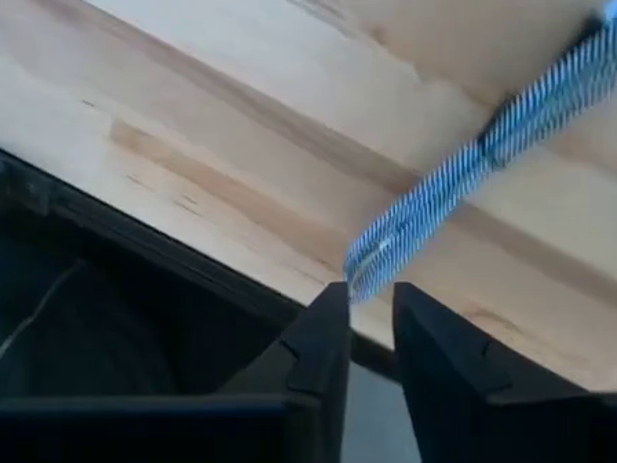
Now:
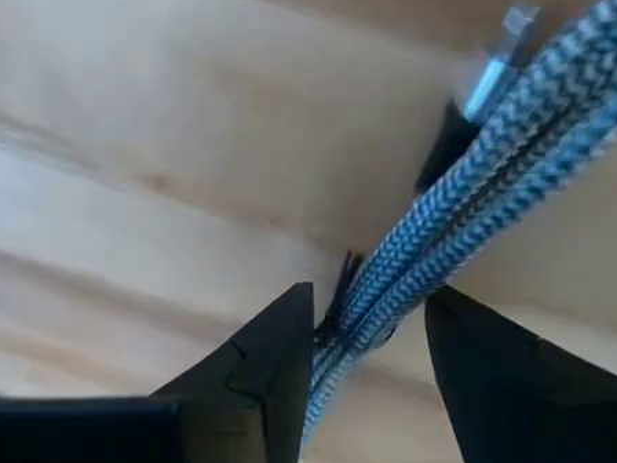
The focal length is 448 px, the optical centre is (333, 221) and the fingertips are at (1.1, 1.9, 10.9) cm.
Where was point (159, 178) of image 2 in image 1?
[376, 30]
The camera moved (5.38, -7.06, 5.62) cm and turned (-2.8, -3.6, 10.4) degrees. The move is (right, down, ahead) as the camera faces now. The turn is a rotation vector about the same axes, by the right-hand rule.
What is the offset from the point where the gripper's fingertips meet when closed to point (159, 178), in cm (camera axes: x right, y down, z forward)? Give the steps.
In image 1: (376, 30)
Lens distortion: small
With the camera's turn undone = (376, 30) rotated by (2.8, 3.6, -10.4) degrees = (367, -5)
Shift in x = 367 - 159 = 208 px
Pixels from centre = 367 - 333 = 34 px
Depth = (focal length * move right - pixels from centre * move ahead) / shift = (448 * 5.38 - 34 * 5.62) / 208 = (2410.24 - 191.08) / 208 = 2219.16 / 208 = 10.7 cm
Right of the camera = (x - centre x) * depth / focal length = (159 - 333) * 10.7 / 448 = -4.2 cm
Down from the camera = (y - centre y) * depth / focal length = (178 - 221) * 10.7 / 448 = -1.0 cm
From the fingertips = (right, down, depth) - fingertips = (-4.2, -1.0, 10.7) - (1.1, 1.9, 10.9) = (-5.3, -2.9, -0.2) cm
If I closed now, would that point be between the fingertips? no
